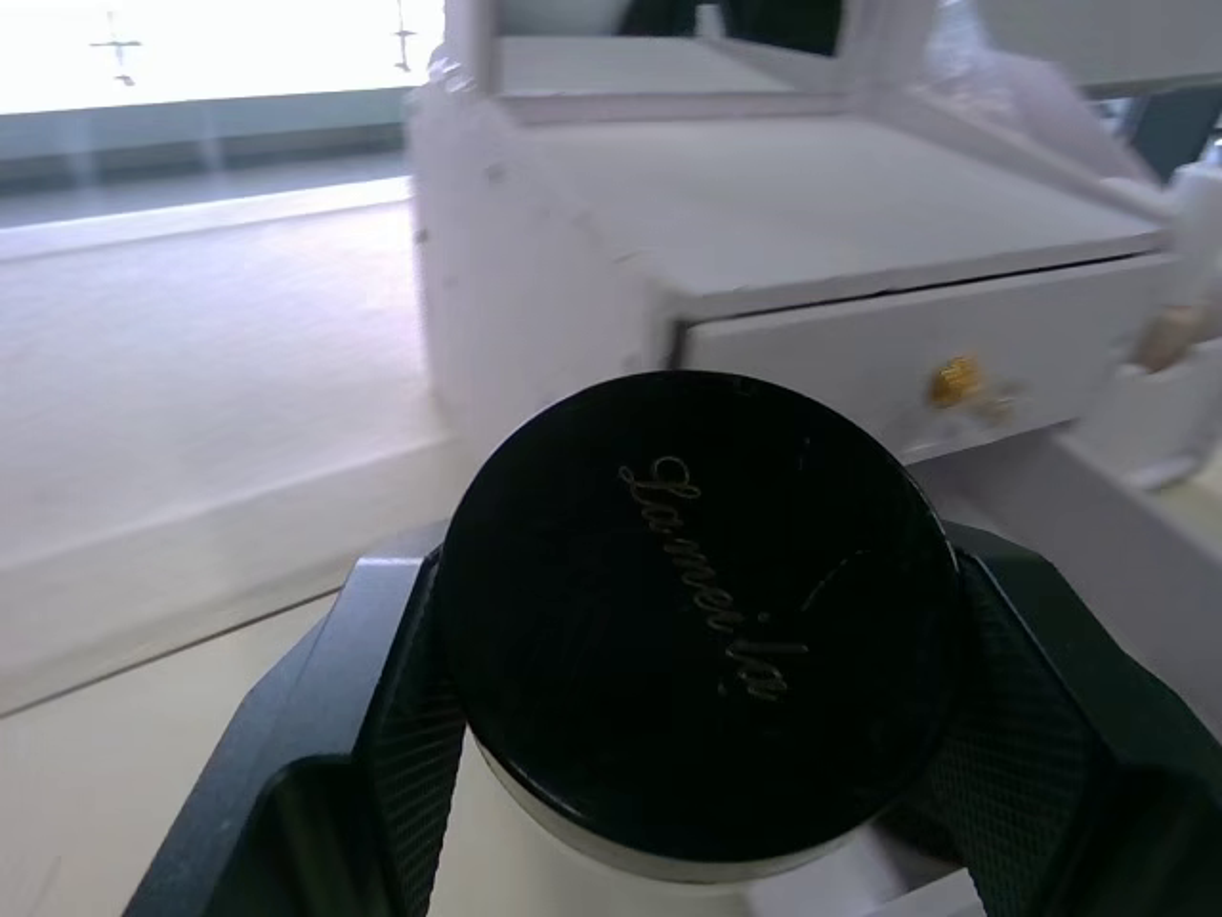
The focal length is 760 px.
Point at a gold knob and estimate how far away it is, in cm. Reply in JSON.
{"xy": [957, 383], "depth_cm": 18.2}
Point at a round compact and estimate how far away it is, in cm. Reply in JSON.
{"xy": [697, 587], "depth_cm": 7.4}
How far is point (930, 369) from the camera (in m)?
0.180
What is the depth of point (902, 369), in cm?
17.6
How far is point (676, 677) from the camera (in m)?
0.071
